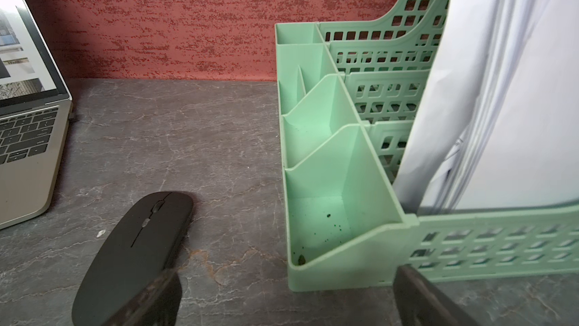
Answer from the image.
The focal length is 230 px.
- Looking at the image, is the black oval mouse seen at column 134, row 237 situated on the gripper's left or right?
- Left
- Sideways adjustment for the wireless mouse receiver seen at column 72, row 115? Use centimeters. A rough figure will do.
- Left: 32 centimeters
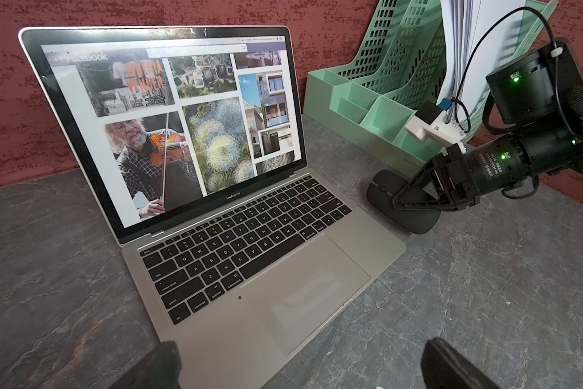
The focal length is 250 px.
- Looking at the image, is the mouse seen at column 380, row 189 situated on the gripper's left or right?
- Right
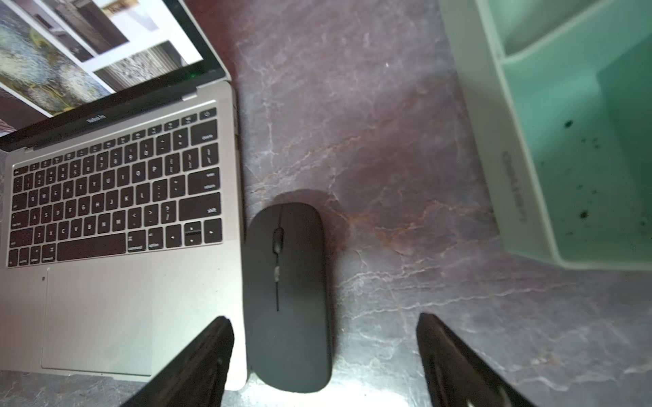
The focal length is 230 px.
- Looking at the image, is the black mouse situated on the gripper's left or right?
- Left
